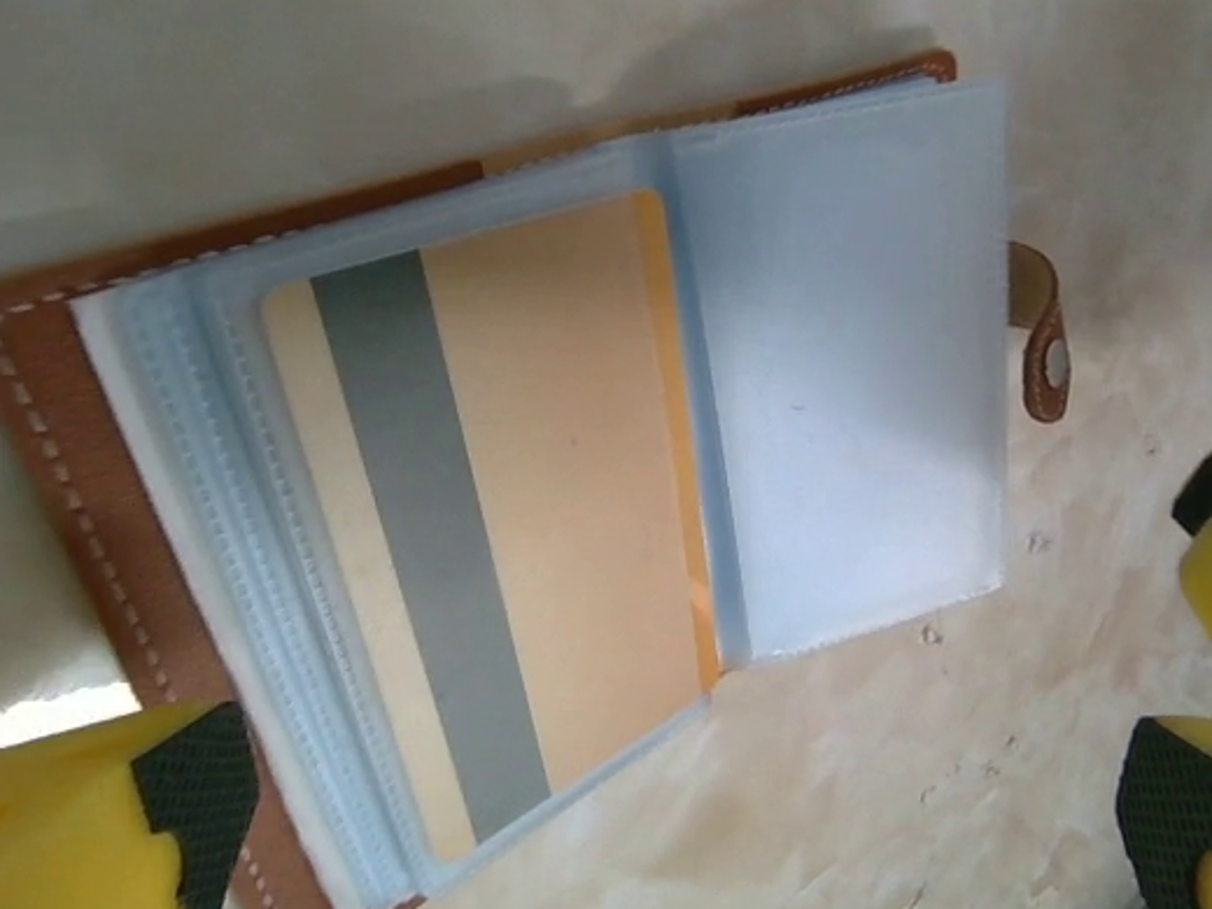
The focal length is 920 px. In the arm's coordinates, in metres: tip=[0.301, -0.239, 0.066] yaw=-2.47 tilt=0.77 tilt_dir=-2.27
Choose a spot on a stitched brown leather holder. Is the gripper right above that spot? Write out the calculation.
Stitched brown leather holder: pixel (19, 332)
Where the gripper would land: (474, 606)
Error right in the image ≈ -0.041 m
Error up in the image ≈ 0.042 m
Image right, in the arm's axes = (cos(yaw), sin(yaw)) = (cos(-2.47), sin(-2.47)) = (-0.783, -0.622)
Image up, in the arm's axes = (-sin(yaw), cos(yaw)) = (0.622, -0.783)
Move = error right × image right + error up × image up = -0.041 × (-0.783, -0.622) + 0.042 × (0.622, -0.783) = (0.058, -0.007) m
Target = tip + move = (0.301, -0.239) + (0.058, -0.007) = (0.359, -0.246) m
Distance to move = √(0.058² + (-0.007)²) = 0.058 m
Lined up (within 0.02 m)? 0.058 ≥ 0.02, so no
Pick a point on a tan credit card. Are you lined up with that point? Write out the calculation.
Tan credit card: pixel (485, 388)
Where the gripper would land: (474, 606)
Error right in the image ≈ 0.004 m
Error up in the image ≈ 0.030 m
Image right, in the arm's axes = (cos(yaw), sin(yaw)) = (cos(-2.47), sin(-2.47)) = (-0.783, -0.622)
Image up, in the arm's axes = (-sin(yaw), cos(yaw)) = (0.622, -0.783)
Move = error right × image right + error up × image up = 0.004 × (-0.783, -0.622) + 0.030 × (0.622, -0.783) = (0.016, -0.026) m
Target = tip + move = (0.301, -0.239) + (0.016, -0.026) = (0.317, -0.265) m
Distance to move = √(0.016² + (-0.026)²) = 0.031 m
Lined up (within 0.02 m)? 0.031 ≥ 0.02, so no
